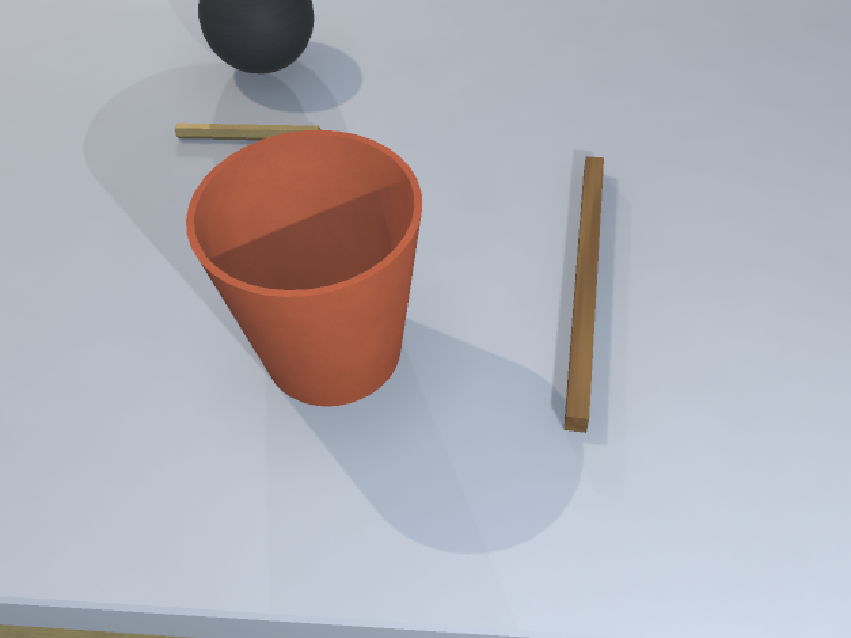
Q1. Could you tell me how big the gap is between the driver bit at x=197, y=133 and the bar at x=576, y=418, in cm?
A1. 15 cm

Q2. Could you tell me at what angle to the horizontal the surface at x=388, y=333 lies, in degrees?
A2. 81°

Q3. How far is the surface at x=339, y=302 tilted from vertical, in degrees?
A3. 8°

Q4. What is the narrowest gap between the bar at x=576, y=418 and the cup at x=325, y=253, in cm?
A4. 7 cm

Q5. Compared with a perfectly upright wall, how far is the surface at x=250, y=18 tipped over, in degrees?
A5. 28°

